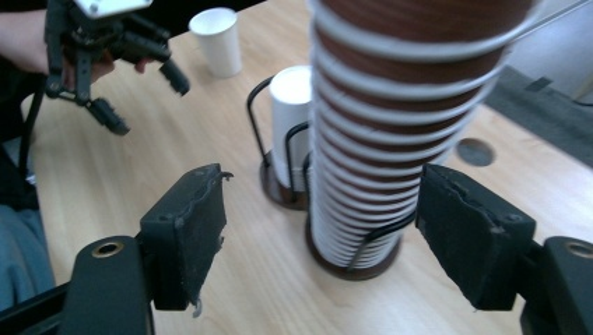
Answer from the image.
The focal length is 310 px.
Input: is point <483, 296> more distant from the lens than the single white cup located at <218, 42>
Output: Nope.
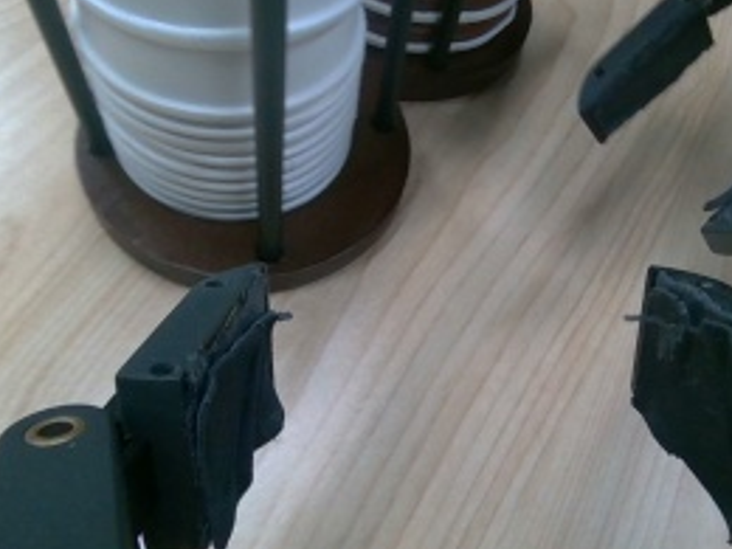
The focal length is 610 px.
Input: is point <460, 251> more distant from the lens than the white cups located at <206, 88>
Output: Yep.
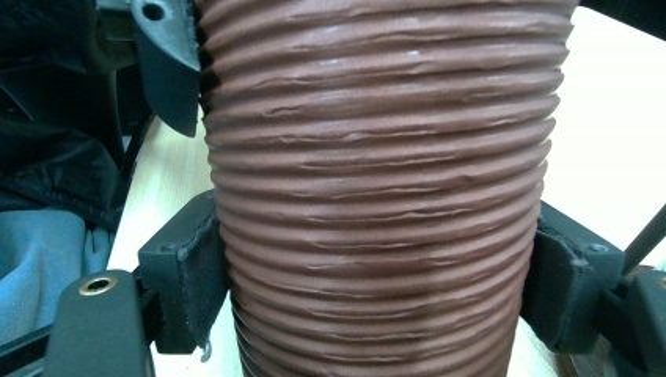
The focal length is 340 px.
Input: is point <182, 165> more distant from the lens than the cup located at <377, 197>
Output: Yep.
